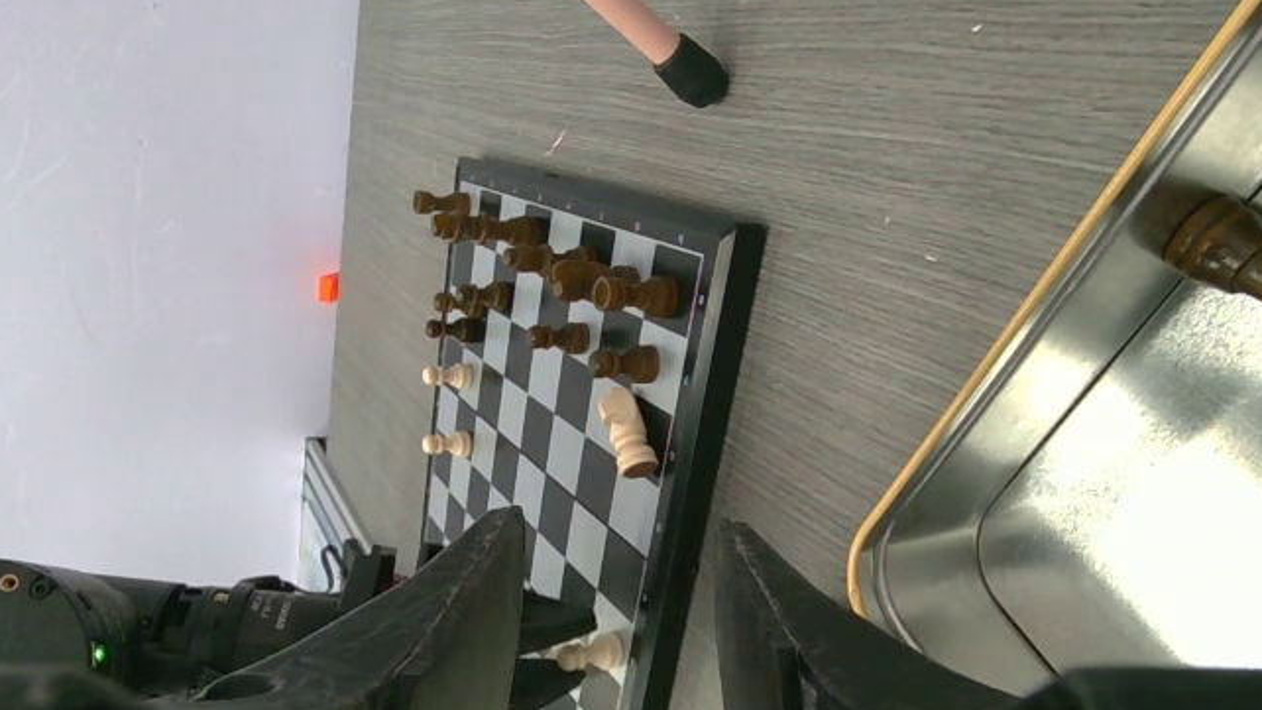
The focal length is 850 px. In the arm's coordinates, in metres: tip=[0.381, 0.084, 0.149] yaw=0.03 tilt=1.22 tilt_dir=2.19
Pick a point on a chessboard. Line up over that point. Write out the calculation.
Chessboard: pixel (616, 528)
Spot straight below the gripper: (1040, 506)
Gap right in the picture ≈ -0.194 m
Gap up in the picture ≈ -0.020 m
Picture right, in the arm's axes = (cos(yaw), sin(yaw)) = (cos(0.03), sin(0.03)) = (1.000, 0.030)
Picture up, in the arm's axes = (-sin(yaw), cos(yaw)) = (-0.030, 1.000)
Move = gap right * picture right + gap up * picture up = -0.194 * (1.000, 0.030) + (-0.020) * (-0.030, 1.000) = (-0.193, -0.026) m
Target = tip + move = (0.381, 0.084) + (-0.193, -0.026) = (0.188, 0.058) m
Distance to move = sqrt((-0.193)^2 + (-0.026)^2) = 0.195 m
Already lined up (within 0.02 m)? 0.195 >= 0.02, so no
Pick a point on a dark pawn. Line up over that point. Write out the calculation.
Dark pawn: pixel (633, 364)
Spot straight below the gripper: (1040, 506)
Gap right in the picture ≈ -0.165 m
Gap up in the picture ≈ 0.050 m
Picture right, in the arm's axes = (cos(yaw), sin(yaw)) = (cos(0.03), sin(0.03)) = (1.000, 0.030)
Picture up, in the arm's axes = (-sin(yaw), cos(yaw)) = (-0.030, 1.000)
Move = gap right * picture right + gap up * picture up = -0.165 * (1.000, 0.030) + 0.050 * (-0.030, 1.000) = (-0.167, 0.045) m
Target = tip + move = (0.381, 0.084) + (-0.167, 0.045) = (0.214, 0.129) m
Distance to move = sqrt((-0.167)^2 + 0.045^2) = 0.173 m
Already lined up (within 0.02 m)? 0.173 >= 0.02, so no
